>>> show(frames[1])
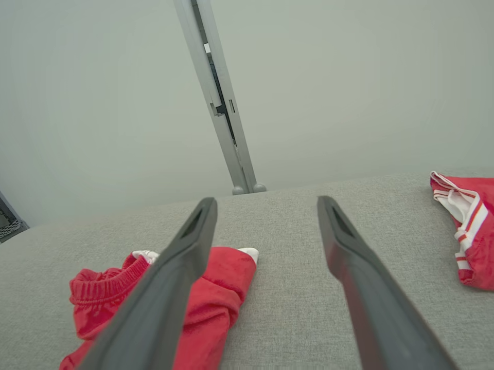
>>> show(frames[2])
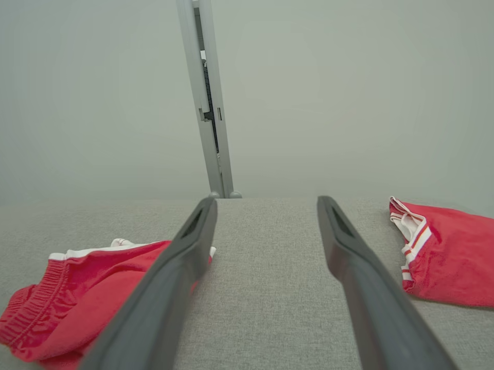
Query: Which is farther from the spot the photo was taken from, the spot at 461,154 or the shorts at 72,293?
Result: spot at 461,154
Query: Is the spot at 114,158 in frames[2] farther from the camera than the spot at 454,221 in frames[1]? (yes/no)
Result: Yes
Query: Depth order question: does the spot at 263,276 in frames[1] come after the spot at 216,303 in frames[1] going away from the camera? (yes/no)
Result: Yes
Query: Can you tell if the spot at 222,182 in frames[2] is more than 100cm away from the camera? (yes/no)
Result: No
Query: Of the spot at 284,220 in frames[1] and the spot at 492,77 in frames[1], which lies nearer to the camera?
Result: spot at 284,220 in frames[1]
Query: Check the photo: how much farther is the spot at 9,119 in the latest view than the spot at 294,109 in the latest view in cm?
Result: 14.9
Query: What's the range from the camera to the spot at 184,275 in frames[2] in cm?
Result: 7.8
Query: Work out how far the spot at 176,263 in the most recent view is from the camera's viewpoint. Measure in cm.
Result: 7.8
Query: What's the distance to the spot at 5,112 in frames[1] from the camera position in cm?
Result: 83.9
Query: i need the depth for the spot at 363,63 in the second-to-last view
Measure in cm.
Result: 58.0
